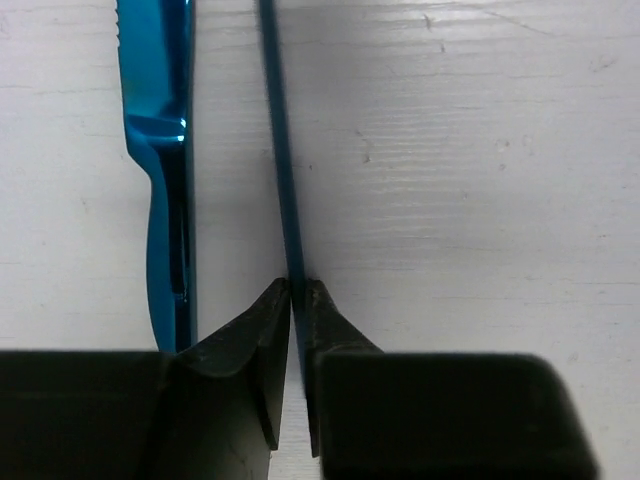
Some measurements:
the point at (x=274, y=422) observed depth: 12 cm.
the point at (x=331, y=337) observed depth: 9 cm.
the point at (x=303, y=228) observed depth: 14 cm.
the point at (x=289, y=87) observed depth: 11 cm.
